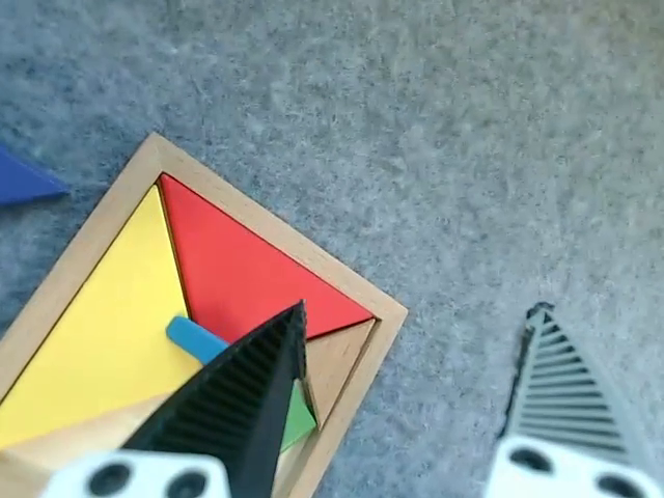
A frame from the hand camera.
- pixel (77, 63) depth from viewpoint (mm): 154
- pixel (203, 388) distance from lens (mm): 94
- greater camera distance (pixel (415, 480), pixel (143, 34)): pixel (415, 480)
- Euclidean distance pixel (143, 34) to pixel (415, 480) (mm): 213
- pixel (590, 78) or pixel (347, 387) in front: pixel (347, 387)
